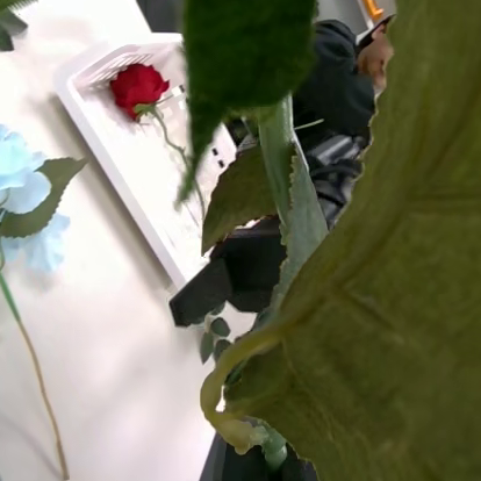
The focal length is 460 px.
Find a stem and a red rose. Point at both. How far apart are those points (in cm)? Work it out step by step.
Stem: pixel (60, 453), depth: about 40.4 cm
Red rose: pixel (133, 86), depth: about 69.2 cm
Gap in the image plane: about 41.4 cm
Depth gap = 69.2 - 40.4 = 28.8 cm
Straight-line distance = sqrt(gap in the image plane^2 + depth gap^2) = sqrt(41.4^2 + 28.8^2) = 50.4 cm
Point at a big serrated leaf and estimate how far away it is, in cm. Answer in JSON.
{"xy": [58, 171], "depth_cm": 39.0}
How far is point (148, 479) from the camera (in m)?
0.489
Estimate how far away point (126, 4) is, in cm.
89.9
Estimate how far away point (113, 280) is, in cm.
55.9
